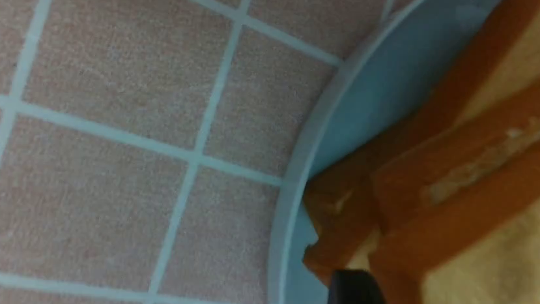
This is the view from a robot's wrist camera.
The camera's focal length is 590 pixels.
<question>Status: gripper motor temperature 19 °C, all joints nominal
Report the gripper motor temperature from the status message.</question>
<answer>19 °C</answer>
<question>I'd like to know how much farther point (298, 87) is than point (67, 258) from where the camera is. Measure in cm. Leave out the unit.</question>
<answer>2.8</answer>
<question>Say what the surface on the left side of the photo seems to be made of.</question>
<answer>Ceramic tile, or something printed like it</answer>
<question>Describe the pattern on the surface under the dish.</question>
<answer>It has a grid of pinkish-beige squares separated by pale lines.</answer>
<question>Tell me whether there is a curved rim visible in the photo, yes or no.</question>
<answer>Yes</answer>
